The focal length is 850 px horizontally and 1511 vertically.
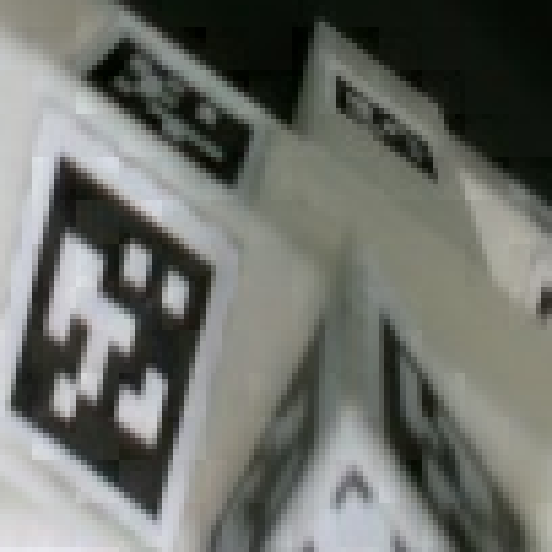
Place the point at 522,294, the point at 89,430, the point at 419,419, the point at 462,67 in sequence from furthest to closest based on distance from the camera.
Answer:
the point at 462,67, the point at 522,294, the point at 89,430, the point at 419,419

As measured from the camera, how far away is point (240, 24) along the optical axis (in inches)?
7.69

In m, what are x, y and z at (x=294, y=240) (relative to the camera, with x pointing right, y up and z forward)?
(0.002, 0.002, 0.099)

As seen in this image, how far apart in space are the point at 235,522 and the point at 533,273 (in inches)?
3.77

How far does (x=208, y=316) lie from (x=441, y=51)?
10.7 cm

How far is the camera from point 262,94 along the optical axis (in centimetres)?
19.8

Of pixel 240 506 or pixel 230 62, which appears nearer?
pixel 240 506

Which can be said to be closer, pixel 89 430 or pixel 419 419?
pixel 419 419

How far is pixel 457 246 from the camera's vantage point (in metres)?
0.132

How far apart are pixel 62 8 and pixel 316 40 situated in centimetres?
8.0

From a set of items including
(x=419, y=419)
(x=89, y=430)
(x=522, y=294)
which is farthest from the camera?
(x=522, y=294)

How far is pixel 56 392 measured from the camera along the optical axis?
0.104 meters

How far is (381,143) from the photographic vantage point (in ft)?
0.503

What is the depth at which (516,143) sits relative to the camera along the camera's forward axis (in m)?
0.195

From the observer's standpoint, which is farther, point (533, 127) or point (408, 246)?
point (533, 127)

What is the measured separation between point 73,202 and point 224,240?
1.8cm

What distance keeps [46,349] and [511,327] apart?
0.196ft

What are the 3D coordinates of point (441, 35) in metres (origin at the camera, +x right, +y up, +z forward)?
(0.037, 0.031, 0.192)

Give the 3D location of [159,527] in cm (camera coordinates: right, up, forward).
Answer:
(-1.4, -1.7, 10.5)

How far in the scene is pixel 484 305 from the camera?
11.4 centimetres

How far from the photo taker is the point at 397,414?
79 mm

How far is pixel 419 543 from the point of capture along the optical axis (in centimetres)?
6.9
